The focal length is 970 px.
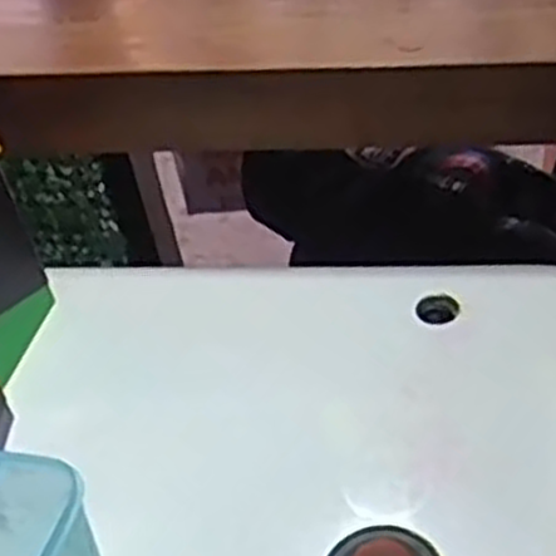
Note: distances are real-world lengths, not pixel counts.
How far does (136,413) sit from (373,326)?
19.0 centimetres

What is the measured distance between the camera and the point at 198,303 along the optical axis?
744 millimetres

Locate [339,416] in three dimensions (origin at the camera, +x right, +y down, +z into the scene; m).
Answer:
(0.044, 0.099, 0.689)

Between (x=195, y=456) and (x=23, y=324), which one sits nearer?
(x=195, y=456)

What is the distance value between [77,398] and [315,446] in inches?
7.31

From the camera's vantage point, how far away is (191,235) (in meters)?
2.101

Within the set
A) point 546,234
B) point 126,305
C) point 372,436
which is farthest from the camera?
point 546,234

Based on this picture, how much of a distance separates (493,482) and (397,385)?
0.102 meters

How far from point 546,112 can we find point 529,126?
0.021m

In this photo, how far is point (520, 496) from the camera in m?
0.642

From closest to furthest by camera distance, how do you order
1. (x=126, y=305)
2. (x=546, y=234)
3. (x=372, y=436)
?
(x=372, y=436) < (x=126, y=305) < (x=546, y=234)

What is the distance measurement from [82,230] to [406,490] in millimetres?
820

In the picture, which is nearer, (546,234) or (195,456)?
(195,456)

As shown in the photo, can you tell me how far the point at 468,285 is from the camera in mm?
766

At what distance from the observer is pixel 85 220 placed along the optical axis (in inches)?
53.42

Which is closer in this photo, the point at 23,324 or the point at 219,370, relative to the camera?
the point at 219,370

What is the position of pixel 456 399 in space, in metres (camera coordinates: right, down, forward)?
(0.132, 0.090, 0.702)

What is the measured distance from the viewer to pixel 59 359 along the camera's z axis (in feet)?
2.429

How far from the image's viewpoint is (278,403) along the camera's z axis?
0.700 metres

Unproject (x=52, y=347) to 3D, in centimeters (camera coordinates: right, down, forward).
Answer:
(-17.0, 5.3, 74.6)

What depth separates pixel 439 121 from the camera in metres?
0.777

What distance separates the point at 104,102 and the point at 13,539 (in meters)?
0.433

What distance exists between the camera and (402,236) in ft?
3.415
